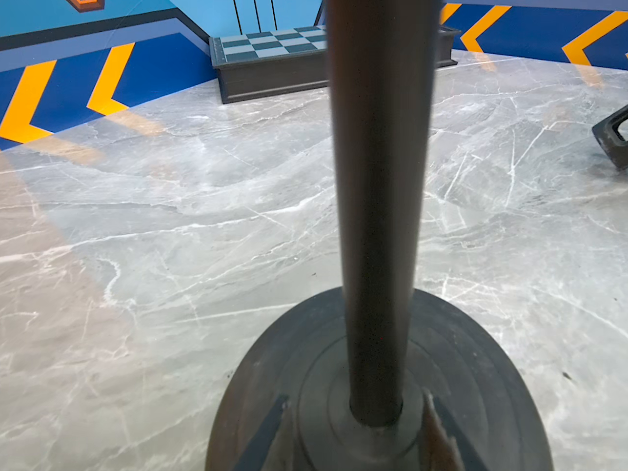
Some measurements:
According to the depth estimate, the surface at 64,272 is 0.209 m from the camera.
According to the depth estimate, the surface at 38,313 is 0.188 m from the camera.
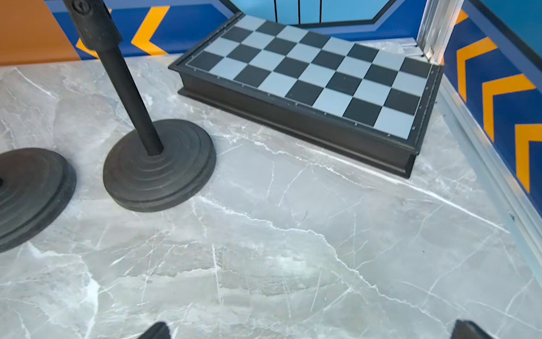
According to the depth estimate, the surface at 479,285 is 0.221 m from the camera.
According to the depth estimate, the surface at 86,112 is 0.412 m from the camera.
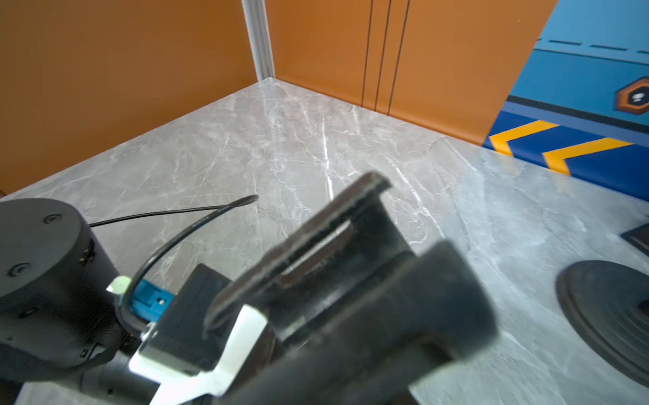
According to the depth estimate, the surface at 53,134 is 0.426 m from the camera.
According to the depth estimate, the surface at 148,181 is 0.390 m from the camera.
